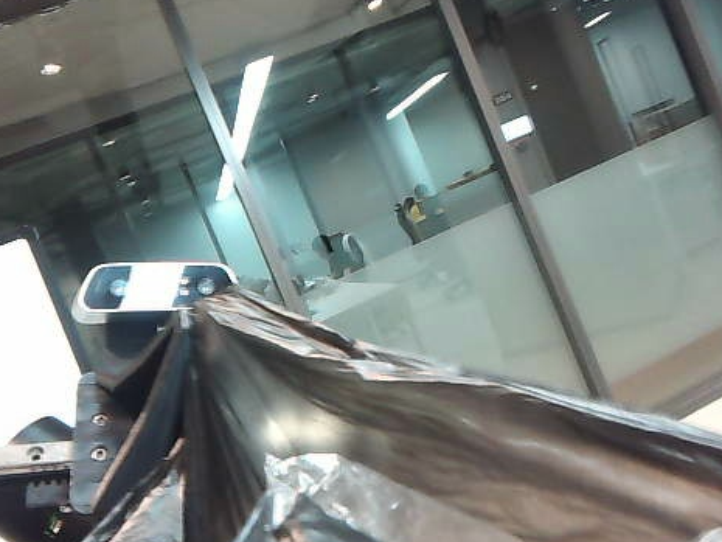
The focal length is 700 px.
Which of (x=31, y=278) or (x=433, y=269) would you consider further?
(x=433, y=269)

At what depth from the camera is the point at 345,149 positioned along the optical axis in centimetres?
319.9

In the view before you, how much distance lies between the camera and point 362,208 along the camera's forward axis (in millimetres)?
3165

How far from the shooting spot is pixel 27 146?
10.571 feet

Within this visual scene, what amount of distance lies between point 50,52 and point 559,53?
87.61 inches

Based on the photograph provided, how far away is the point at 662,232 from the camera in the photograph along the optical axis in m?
3.168

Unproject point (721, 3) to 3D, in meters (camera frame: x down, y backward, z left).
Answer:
(-1.255, -3.306, -1.691)

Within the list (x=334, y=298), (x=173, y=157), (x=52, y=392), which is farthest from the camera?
(x=173, y=157)

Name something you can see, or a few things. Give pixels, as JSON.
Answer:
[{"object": "black garbage bag", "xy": [465, 471]}]

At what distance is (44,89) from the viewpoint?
3.071 m

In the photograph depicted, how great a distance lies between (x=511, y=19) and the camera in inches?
125.92

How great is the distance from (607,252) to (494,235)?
0.517 m

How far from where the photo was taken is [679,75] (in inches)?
131.01

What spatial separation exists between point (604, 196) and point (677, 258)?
1.425 feet

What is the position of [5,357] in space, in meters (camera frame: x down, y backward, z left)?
(0.119, -0.975, 0.490)

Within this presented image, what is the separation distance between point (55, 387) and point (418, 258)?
2.110 meters

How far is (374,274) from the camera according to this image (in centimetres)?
294.3

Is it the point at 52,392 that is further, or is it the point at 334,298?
the point at 334,298
